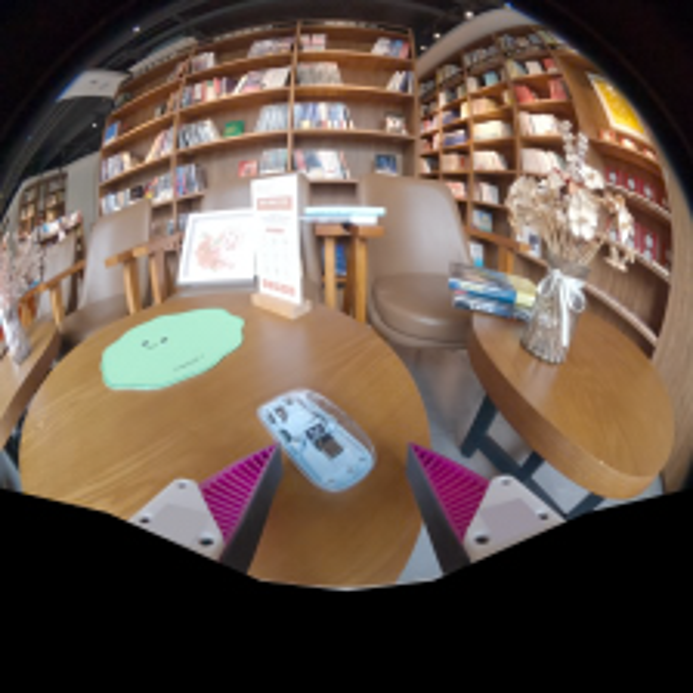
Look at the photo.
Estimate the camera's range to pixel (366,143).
~1666 millimeters.
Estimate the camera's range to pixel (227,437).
~215 millimeters.
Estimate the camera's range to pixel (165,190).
~1439 millimeters.
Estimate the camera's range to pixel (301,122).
~1323 millimeters.
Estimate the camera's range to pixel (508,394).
~293 millimeters.
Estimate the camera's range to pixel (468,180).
~2526 millimeters.
